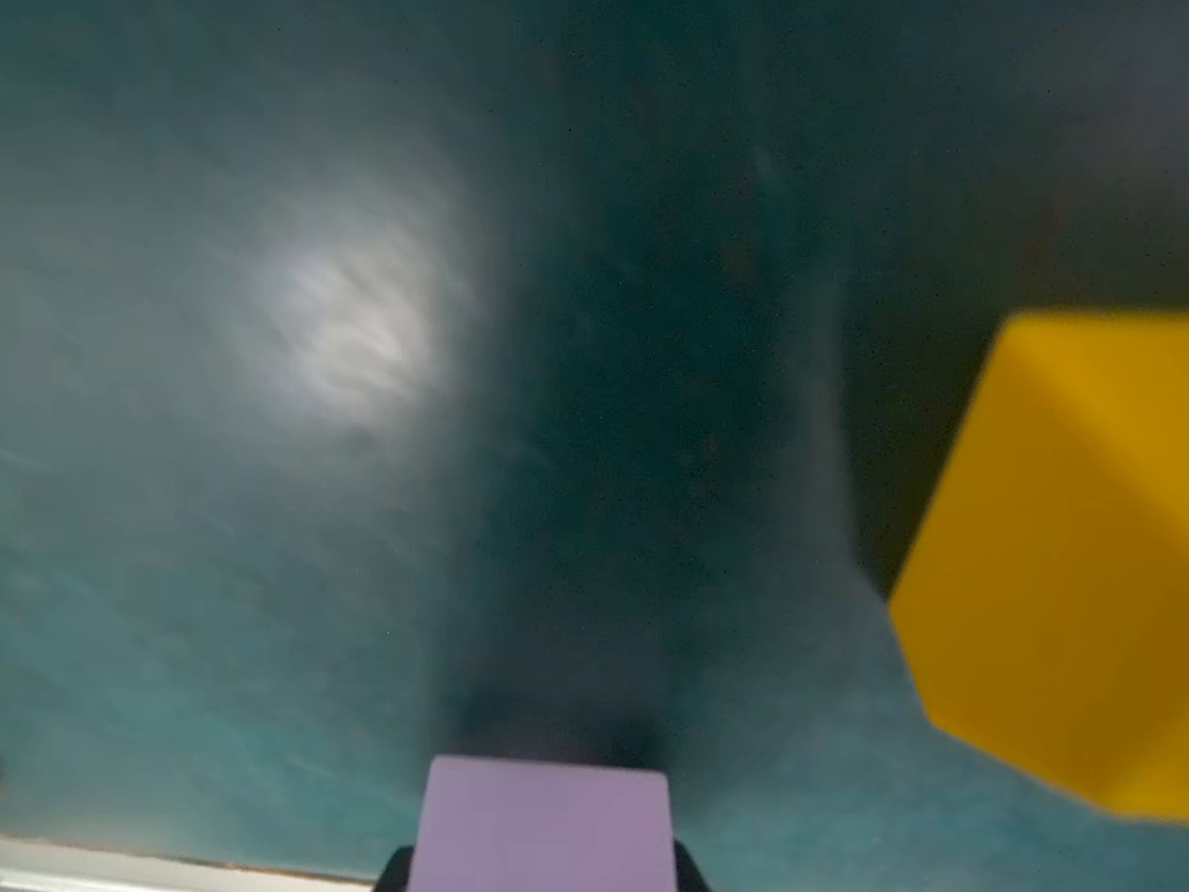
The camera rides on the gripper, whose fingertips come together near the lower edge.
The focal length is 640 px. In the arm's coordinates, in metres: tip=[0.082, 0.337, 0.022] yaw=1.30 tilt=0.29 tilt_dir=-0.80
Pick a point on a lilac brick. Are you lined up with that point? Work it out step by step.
Lilac brick: at (541, 840)
Where the gripper would land: (523, 888)
Error right in the picture: about 0.003 m
Error up in the picture: about 0.020 m
Picture right, in the arm's axes = (cos(yaw), sin(yaw)) = (cos(1.30), sin(1.30)) = (0.267, 0.964)
Picture up, in the arm's axes = (-sin(yaw), cos(yaw)) = (-0.964, 0.267)
Move = error right * picture right + error up * picture up = 0.003 * (0.267, 0.964) + 0.020 * (-0.964, 0.267) = (-0.018, 0.008) m
Goal = tip + move = (0.082, 0.337) + (-0.018, 0.008) = (0.064, 0.345) m
Distance to move = sqrt((-0.018)^2 + 0.008^2) = 0.01970 m
Lined up (within 0.02 m)? 0.01970 < 0.02, so yes
